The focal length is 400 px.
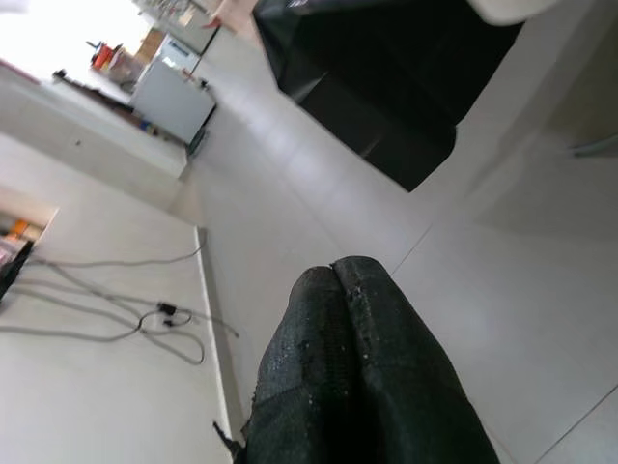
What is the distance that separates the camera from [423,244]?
1.031m

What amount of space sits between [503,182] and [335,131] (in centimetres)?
44.1

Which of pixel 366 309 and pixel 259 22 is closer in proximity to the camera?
pixel 366 309

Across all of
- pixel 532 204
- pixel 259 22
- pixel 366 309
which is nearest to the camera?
pixel 366 309

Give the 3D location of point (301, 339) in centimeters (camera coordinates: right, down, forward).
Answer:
(-0.2, 1.8, 6.6)

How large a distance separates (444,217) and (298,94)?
524mm

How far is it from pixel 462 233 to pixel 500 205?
4.22 inches

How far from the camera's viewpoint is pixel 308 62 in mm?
631

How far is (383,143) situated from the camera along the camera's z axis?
2.478 feet

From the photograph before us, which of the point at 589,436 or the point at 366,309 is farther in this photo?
the point at 589,436

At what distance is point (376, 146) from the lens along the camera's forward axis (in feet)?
2.513

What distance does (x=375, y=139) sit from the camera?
75.2 centimetres

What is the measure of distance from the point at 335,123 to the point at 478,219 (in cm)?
43.4

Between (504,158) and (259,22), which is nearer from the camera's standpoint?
(259,22)

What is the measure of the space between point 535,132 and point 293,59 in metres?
0.616

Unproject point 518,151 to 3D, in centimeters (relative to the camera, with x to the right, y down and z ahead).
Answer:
(48.4, -19.1, 92.5)

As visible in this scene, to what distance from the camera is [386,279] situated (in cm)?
8.5

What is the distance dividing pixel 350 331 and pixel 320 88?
659 mm

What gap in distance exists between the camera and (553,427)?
0.679 metres

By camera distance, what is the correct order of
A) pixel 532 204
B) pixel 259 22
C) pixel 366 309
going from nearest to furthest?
pixel 366 309
pixel 259 22
pixel 532 204

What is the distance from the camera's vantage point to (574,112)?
0.861 metres

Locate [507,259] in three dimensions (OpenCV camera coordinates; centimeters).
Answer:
(42.0, 5.9, 84.8)

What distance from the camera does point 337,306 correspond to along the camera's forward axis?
2.83 inches
